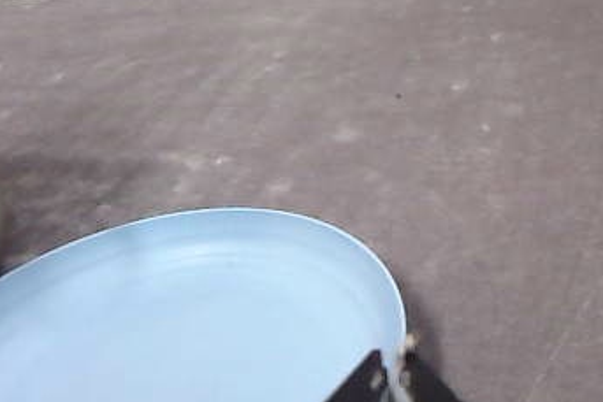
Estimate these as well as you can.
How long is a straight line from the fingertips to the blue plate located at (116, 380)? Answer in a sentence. Measured at the fingertips, my distance to the blue plate located at (116, 380) is 21.5cm.
